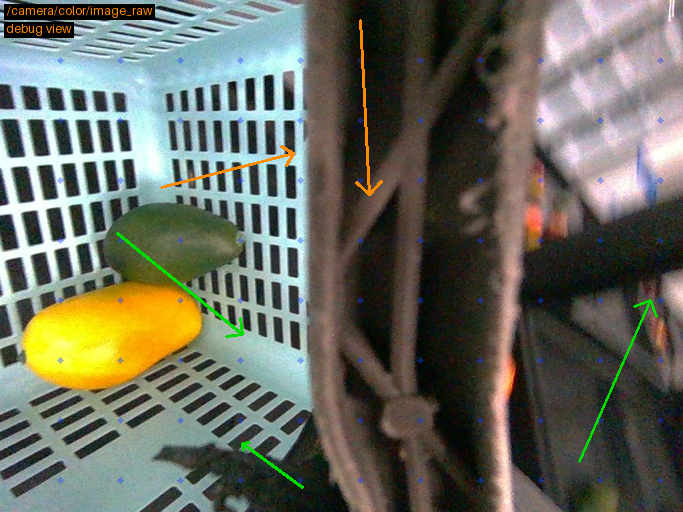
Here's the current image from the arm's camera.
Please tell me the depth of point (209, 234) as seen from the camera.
The camera is 283mm from point (209, 234).
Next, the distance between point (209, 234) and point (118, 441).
I'd say 136mm.
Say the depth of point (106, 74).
Its depth is about 280mm.
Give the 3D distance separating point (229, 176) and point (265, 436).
It's about 168mm.
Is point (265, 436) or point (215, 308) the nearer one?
Point (265, 436), by the look of it.
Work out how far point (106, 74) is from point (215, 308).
179mm
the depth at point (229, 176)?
288mm, roughly.
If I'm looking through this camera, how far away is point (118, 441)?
Around 248mm.
